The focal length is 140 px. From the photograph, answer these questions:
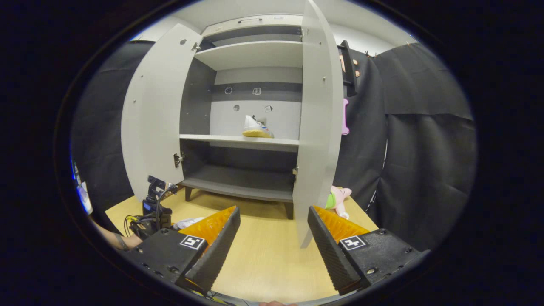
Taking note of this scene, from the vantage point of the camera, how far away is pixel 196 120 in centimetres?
54.9

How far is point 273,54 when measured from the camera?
45.6cm

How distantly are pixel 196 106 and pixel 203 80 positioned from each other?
0.167 m

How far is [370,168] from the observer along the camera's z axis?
884 millimetres

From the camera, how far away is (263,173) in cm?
62.8

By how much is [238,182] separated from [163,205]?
0.384 m

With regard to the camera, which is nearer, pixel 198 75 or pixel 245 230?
pixel 245 230

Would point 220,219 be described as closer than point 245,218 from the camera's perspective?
Yes

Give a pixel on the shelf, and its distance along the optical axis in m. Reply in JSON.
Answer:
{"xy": [227, 137], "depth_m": 0.423}

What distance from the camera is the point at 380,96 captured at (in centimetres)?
73.9

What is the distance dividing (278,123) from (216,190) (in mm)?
460

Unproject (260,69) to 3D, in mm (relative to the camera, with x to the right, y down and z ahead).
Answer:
(-71, -547, 606)

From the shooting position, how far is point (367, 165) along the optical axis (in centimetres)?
88.5

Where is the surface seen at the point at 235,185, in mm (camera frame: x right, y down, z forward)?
(-141, 121, 483)

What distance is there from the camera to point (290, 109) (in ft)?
2.119

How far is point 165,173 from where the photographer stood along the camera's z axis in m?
0.366

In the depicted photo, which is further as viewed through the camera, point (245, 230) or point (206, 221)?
point (245, 230)

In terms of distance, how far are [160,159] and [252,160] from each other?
451 millimetres
